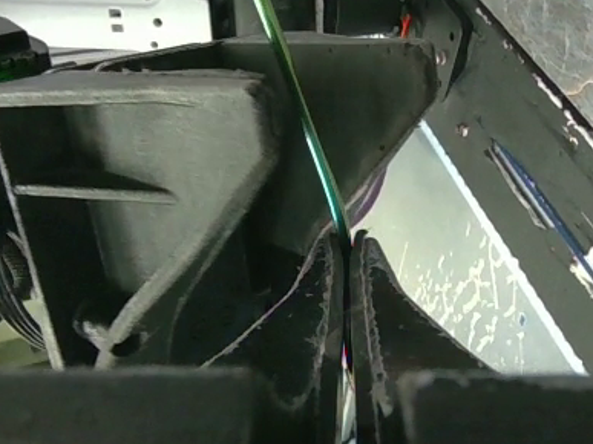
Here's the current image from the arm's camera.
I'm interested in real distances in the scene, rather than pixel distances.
So how far is the spot at <209, 259> from the spot at <380, 62>?
Answer: roughly 55 mm
Range to the spot at <3, 288>?
Answer: roughly 236 mm
need distance the spot at <74, 291> to the spot at <521, 274>
Answer: roughly 319 mm
Taking 200 mm as the threshold, is the spot at <380, 62> beyond it from the camera? Yes or no?
Answer: no
Quick one: the spot at <209, 259> or the spot at <331, 166>, which is farther out from the camera?
Answer: the spot at <331, 166>
How far off is the spot at <521, 274> from whoever took this picture?
Answer: roughly 420 mm
checking depth order, the spot at <147, 198> or the spot at <74, 291> nearer the camera?
Answer: the spot at <147, 198>
